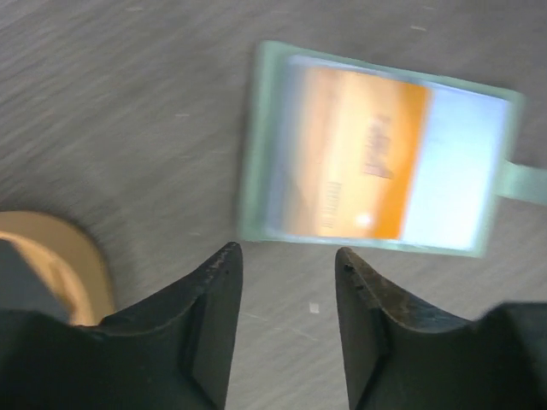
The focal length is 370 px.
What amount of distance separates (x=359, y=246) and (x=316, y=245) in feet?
0.09

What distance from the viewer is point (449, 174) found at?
0.20 m

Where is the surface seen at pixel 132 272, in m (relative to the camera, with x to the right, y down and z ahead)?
(-0.077, 0.037, 0.206)

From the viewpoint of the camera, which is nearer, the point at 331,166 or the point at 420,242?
the point at 331,166

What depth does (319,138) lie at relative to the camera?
0.19 metres

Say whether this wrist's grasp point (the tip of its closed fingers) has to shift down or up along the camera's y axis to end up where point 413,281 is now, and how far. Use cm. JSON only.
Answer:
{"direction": "down", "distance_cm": 3.1}

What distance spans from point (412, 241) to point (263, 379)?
12.7cm

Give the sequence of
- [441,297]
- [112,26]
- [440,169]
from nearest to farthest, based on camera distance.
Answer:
[112,26], [440,169], [441,297]

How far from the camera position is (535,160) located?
22.7 cm

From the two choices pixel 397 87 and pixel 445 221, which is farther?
pixel 445 221

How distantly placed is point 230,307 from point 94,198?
0.362 ft

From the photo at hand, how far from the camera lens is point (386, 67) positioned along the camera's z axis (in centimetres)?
20.1

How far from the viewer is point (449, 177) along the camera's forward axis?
0.668ft

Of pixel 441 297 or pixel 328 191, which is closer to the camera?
pixel 328 191

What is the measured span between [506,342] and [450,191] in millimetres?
189

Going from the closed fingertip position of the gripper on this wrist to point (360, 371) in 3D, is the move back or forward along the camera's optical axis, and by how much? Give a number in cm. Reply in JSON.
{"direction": "back", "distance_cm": 5.4}

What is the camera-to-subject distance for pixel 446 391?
0.164 feet

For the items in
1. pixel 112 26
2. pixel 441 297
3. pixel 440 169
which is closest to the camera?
pixel 112 26

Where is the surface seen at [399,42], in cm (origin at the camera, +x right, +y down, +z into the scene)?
(6.9, -8.9, 19.9)

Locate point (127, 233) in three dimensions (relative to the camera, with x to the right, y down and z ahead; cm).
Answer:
(-7.8, 1.5, 20.1)

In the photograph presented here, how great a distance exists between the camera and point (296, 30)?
0.19 meters

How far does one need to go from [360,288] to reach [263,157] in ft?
0.39

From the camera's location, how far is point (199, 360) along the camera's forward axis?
8.5 cm

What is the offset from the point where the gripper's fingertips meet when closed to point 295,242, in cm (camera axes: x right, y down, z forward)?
(0.7, 0.3, 6.4)

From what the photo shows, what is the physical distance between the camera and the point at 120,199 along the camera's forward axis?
0.20m

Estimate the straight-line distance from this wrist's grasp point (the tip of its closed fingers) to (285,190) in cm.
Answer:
6.0

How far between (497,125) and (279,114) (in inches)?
5.03
